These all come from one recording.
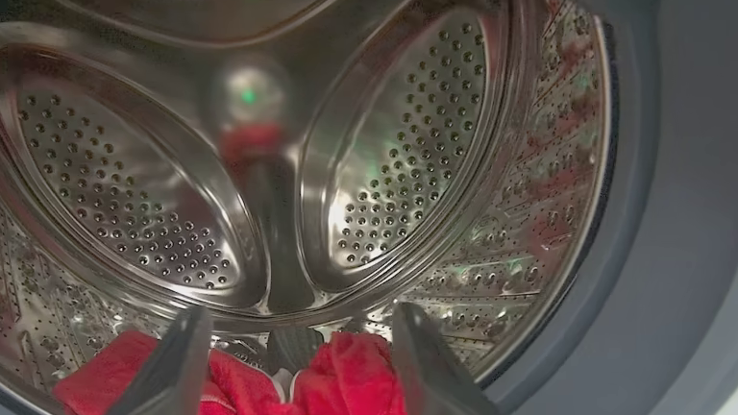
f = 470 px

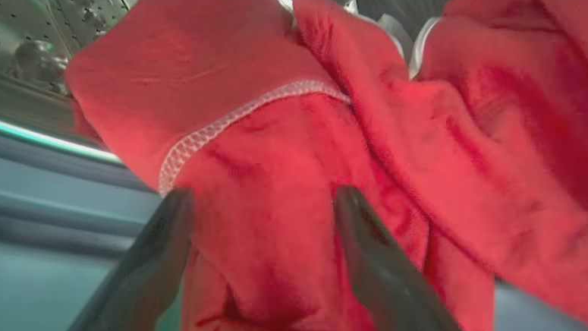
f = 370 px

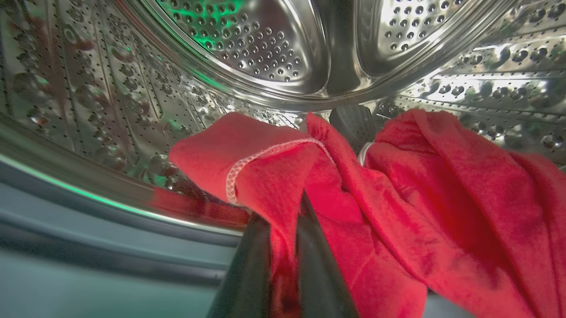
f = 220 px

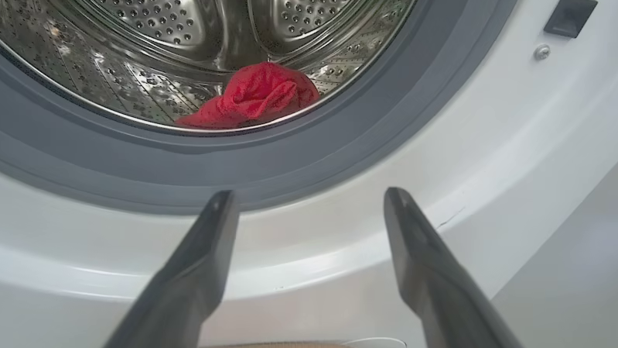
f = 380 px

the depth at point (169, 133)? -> about 28.1 cm
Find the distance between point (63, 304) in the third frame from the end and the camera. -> about 10.9 cm
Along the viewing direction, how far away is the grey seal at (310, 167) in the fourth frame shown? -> about 24.3 cm
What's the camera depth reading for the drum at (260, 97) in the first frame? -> about 41.3 cm
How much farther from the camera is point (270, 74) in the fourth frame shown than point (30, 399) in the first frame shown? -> 8.9 cm
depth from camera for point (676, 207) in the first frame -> about 15.6 cm
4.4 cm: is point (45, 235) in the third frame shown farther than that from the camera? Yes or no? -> yes
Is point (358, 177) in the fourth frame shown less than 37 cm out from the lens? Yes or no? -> yes
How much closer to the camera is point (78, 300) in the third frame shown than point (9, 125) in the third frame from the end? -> 2.8 cm
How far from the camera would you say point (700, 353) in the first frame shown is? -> about 14.9 cm
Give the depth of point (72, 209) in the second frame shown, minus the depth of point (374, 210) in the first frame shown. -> -31.8 cm
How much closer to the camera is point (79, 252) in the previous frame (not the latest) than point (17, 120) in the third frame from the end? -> 2.0 cm
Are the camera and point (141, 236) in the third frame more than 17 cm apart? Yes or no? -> no
